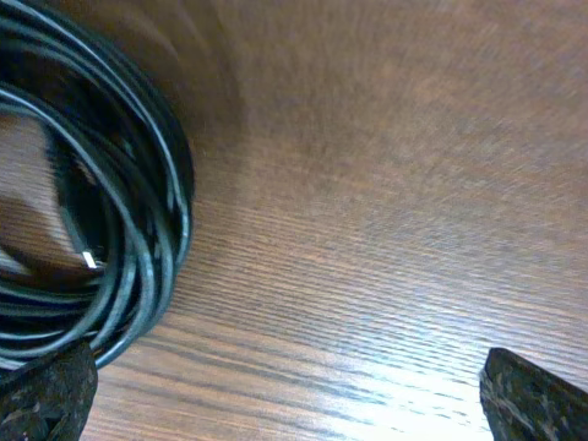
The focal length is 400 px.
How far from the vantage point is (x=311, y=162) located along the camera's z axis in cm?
15.4

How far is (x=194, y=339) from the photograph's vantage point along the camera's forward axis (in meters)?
0.163

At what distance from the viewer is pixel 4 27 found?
12.6 cm

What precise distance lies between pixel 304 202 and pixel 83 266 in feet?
0.303

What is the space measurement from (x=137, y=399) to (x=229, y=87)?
0.440ft

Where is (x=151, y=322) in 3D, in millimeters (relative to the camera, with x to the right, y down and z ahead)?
(-55, 40, 153)

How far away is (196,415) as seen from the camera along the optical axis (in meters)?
0.168

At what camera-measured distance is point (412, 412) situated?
6.54 inches

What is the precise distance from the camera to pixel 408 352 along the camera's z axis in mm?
163

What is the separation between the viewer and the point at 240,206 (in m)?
0.156

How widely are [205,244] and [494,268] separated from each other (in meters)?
0.116

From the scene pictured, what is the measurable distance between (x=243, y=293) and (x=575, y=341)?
13.7 centimetres

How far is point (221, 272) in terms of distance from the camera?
0.160 meters

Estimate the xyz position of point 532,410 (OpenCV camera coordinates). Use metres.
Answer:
(0.046, 0.036, 0.076)

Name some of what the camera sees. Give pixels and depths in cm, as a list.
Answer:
- coil (162, 210): 14.1 cm
